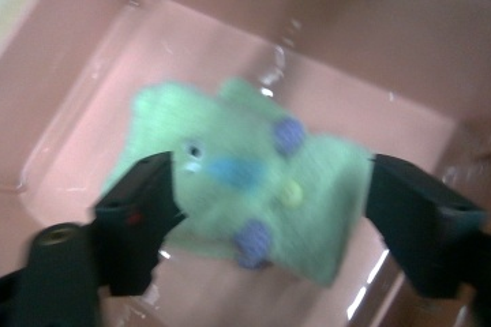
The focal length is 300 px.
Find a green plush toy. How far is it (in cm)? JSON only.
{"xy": [270, 180], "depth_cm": 12.4}
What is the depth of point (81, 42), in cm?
20.0
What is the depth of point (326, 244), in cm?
12.3
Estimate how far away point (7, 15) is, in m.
0.16
